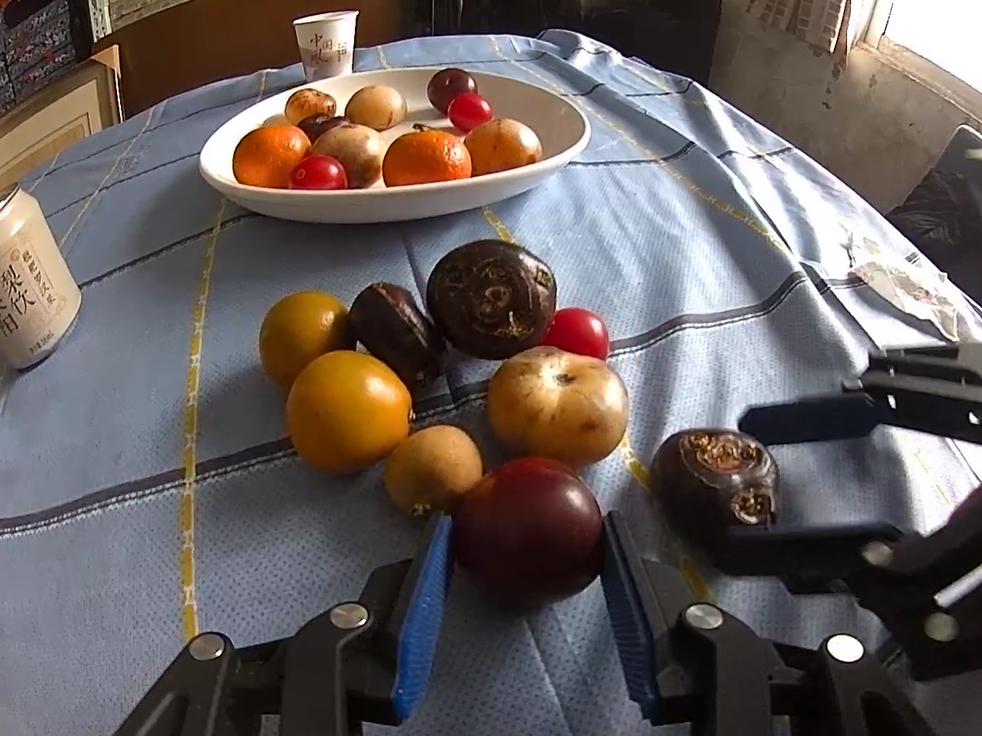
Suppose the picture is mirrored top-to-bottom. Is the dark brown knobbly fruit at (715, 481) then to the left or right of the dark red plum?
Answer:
right
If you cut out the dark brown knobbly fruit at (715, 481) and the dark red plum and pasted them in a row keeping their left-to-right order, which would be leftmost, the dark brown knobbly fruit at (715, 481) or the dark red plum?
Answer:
the dark red plum
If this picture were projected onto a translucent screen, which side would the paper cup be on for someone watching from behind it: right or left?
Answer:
right
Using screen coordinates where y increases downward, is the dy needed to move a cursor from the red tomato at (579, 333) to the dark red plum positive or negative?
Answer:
positive
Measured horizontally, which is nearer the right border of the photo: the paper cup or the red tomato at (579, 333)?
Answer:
the red tomato
